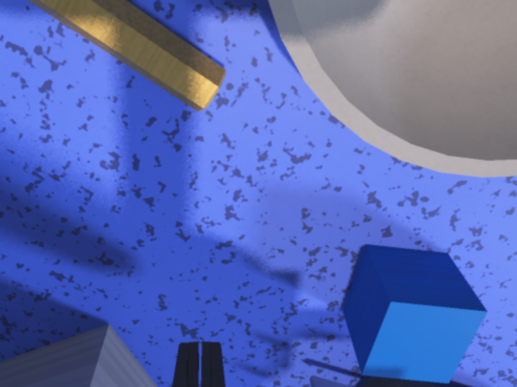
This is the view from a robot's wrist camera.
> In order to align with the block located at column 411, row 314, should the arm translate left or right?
right
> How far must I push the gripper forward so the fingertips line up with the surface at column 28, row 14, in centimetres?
1.7 centimetres
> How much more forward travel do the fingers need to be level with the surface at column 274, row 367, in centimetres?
1.6 centimetres
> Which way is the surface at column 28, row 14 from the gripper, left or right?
left
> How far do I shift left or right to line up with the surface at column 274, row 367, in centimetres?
right 2.1 centimetres
